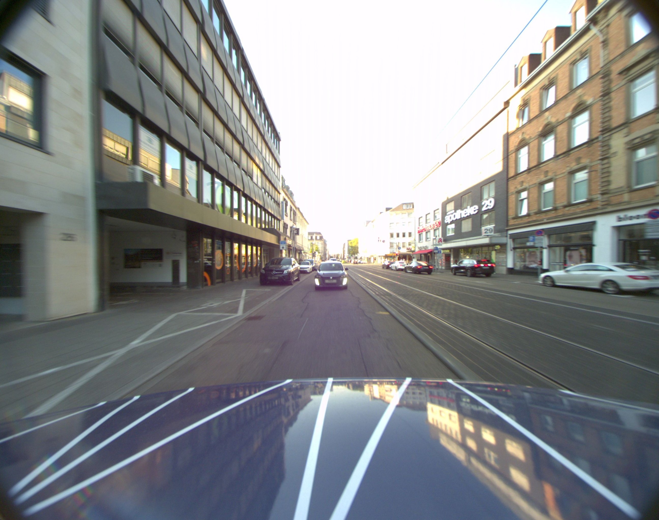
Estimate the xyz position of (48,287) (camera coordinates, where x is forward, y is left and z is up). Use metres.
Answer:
(5.52, 6.75, -0.59)

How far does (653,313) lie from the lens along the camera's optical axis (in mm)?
7249

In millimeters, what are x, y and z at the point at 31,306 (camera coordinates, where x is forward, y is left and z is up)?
(5444, 7031, -1027)

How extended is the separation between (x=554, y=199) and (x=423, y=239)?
81.8ft

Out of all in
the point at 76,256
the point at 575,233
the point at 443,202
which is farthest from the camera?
the point at 443,202

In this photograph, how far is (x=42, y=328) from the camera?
17.9 ft

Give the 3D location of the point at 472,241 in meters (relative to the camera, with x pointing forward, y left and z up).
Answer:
(24.51, -15.04, 2.26)

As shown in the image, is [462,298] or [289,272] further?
[289,272]

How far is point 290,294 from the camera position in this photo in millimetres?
11528

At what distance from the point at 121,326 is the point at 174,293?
6.11m

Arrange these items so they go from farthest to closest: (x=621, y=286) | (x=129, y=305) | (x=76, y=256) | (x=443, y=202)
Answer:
(x=443, y=202) > (x=621, y=286) > (x=129, y=305) > (x=76, y=256)

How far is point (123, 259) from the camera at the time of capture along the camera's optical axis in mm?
11721

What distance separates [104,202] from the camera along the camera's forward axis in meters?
6.44

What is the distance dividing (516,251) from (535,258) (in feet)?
6.42

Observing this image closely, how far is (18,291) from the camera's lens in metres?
5.95

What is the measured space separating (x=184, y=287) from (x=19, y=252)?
605 centimetres

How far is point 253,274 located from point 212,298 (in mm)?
9786

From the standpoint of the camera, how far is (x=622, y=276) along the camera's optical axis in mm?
9964

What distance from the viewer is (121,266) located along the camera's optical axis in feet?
38.6

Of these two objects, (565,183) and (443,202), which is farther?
(443,202)

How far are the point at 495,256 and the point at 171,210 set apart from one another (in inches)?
1278

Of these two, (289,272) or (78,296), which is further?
(289,272)

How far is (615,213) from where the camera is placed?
13216 mm
